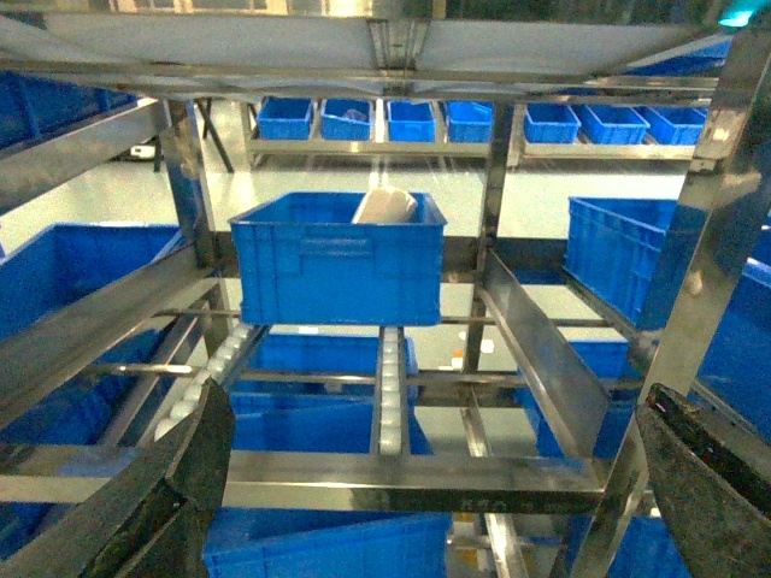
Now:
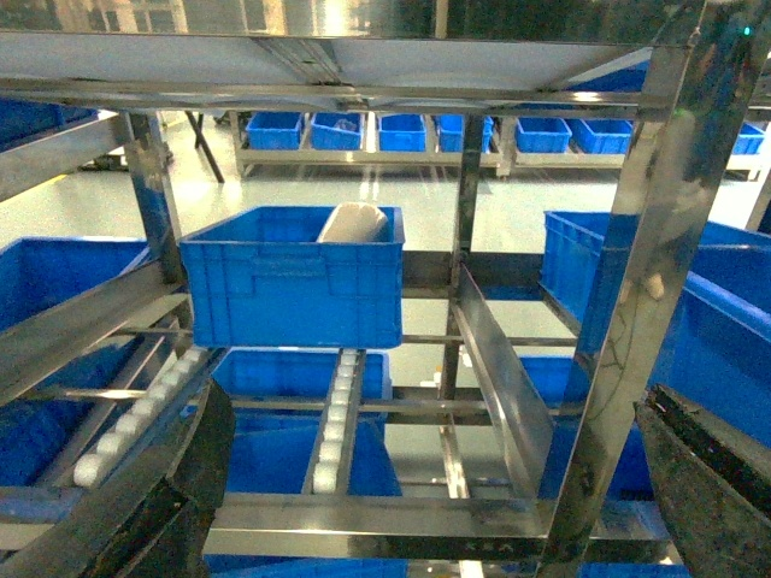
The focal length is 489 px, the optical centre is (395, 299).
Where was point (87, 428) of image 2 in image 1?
[132, 402]
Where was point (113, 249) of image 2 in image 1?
[144, 235]
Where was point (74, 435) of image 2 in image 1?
[120, 408]
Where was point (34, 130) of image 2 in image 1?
[81, 116]
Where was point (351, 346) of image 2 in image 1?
[393, 323]
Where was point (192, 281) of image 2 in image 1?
[242, 260]
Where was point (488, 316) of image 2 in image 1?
[522, 296]
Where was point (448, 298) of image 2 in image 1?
[473, 282]
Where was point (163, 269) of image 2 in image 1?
[196, 253]
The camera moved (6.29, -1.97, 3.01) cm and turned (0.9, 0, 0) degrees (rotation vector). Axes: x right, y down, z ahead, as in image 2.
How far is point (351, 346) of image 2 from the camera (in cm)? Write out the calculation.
Same point in image 1: (393, 323)
Lens distortion: small
Without the rotation = (393, 323) rotated by (-0.9, 0, 0) degrees = (393, 331)
Parallax in x = 393 - 351 = 42 px
Pixels from centre = 393 - 395 = -2 px
Depth = (focal length * move right - pixels from centre * move ahead) / parallax = (489 * 6.29 - (-2) * 3.01) / 42 = (3075.81 - (-6.02)) / 42 = 3081.83 / 42 = 73.4 cm
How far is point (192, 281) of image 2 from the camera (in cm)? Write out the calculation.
Same point in image 1: (242, 260)
Lens distortion: small
Without the rotation = (242, 260) rotated by (-0.9, 0, 0) degrees = (242, 268)
Parallax in x = 242 - 192 = 50 px
Pixels from centre = 242 - 395 = -153 px
Depth = (focal length * move right - pixels from centre * move ahead) / parallax = (489 * 6.29 - (-153) * 3.01) / 50 = (3075.81 - (-460.53)) / 50 = 3536.34 / 50 = 70.7 cm
